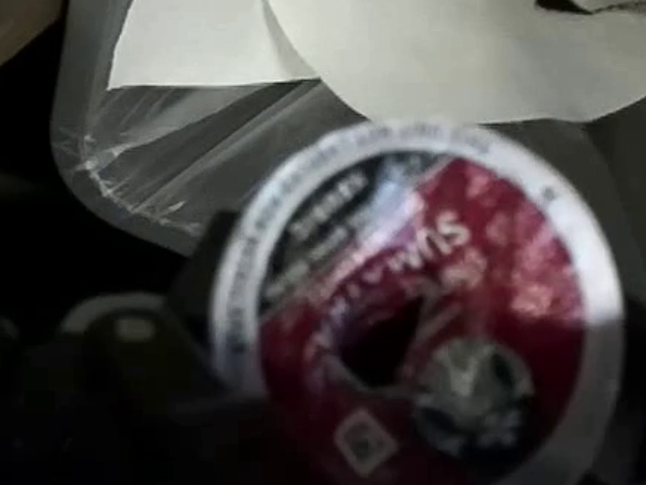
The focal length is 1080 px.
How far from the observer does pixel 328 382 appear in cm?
13.4

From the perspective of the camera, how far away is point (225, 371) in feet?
0.424

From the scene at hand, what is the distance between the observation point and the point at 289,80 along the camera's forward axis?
23.23 inches

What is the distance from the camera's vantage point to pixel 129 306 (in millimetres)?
127

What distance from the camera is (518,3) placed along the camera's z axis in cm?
67.9

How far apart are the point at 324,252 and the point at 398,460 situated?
1.03 inches

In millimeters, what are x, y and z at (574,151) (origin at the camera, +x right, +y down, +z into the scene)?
(136, -51, 626)

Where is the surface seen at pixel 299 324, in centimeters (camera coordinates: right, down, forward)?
(-0.3, 1.0, 13.3)

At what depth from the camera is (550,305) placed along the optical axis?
13.8 cm

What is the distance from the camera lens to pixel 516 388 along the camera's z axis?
5.38 inches

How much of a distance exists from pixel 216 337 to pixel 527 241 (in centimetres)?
4.0

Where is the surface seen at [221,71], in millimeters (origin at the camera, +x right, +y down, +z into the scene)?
(-54, -90, 566)

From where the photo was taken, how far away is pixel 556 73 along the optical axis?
0.655 metres

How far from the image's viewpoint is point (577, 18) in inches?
27.13

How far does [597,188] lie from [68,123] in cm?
28.7

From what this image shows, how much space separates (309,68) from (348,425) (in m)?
0.472

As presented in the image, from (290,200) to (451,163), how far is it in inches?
0.80

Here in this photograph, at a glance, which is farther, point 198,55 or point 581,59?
point 581,59
